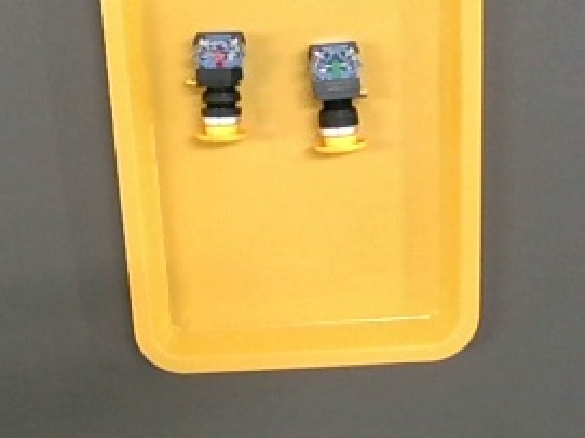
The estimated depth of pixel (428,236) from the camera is 0.66 m.
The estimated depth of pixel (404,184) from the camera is 0.65 m.
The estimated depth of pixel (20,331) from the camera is 0.67 m.
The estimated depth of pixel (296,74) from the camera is 0.62 m.
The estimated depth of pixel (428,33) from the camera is 0.62 m.
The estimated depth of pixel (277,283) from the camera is 0.67 m.
